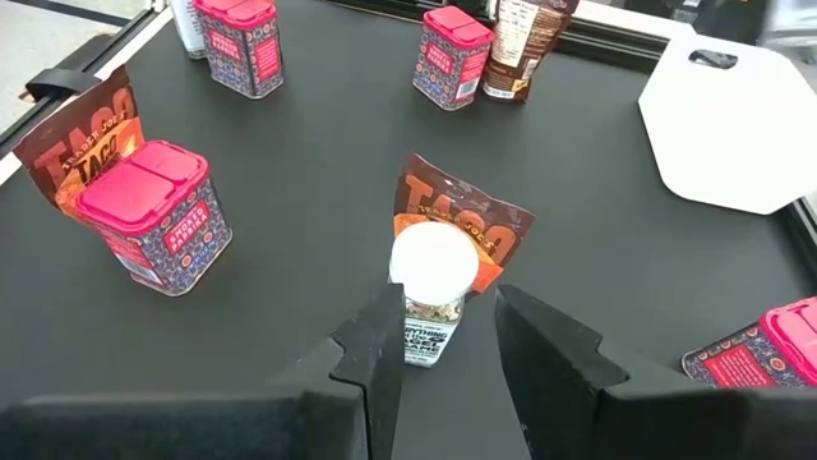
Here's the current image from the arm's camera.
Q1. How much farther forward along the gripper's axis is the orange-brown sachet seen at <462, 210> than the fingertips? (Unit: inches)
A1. To be level with the orange-brown sachet seen at <462, 210>, the gripper must still advance 4.8 in.

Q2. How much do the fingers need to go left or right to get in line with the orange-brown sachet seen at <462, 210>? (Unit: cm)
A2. The sideways correction needed to align the end effector with the orange-brown sachet seen at <462, 210> is 1.8 cm to the right.

